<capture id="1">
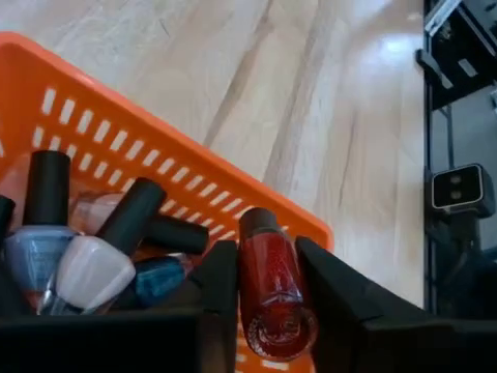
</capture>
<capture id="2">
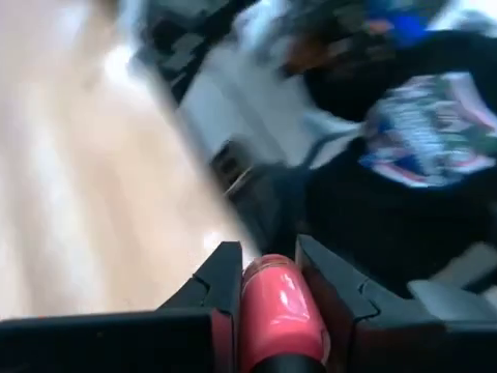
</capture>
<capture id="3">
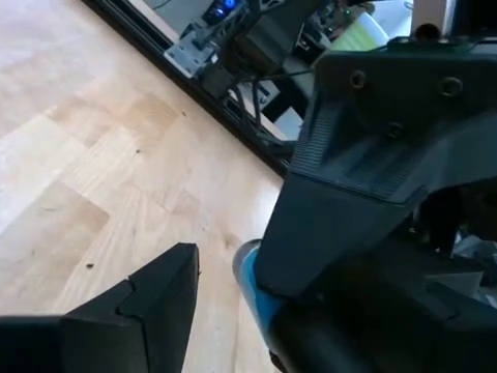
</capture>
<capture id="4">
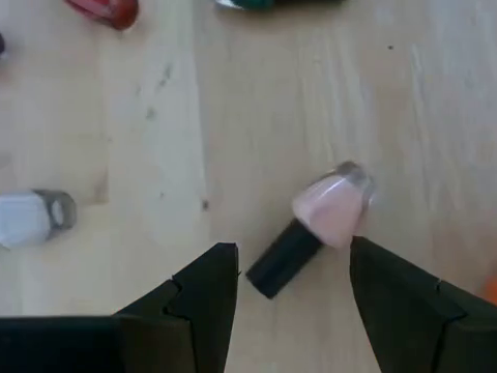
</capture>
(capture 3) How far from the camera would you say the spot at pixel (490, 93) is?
0.078 m

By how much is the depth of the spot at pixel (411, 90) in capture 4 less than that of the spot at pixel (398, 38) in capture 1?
0.294 m

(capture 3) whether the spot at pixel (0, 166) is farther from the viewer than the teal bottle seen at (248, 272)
yes

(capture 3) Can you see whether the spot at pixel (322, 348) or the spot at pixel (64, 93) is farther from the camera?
the spot at pixel (64, 93)

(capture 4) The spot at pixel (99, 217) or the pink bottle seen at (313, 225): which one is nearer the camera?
the pink bottle seen at (313, 225)

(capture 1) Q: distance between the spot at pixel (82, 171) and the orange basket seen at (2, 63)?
0.054 m

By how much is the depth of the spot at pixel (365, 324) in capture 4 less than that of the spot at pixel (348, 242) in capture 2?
0.632 m

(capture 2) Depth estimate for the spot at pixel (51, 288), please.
0.188 m

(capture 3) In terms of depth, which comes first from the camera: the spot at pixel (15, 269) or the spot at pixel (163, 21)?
the spot at pixel (15, 269)

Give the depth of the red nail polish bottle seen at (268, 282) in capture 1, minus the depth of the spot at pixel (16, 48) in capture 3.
-0.217 m

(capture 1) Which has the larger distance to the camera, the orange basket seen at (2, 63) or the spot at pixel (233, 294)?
the orange basket seen at (2, 63)

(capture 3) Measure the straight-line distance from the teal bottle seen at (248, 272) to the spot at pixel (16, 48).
0.332 m

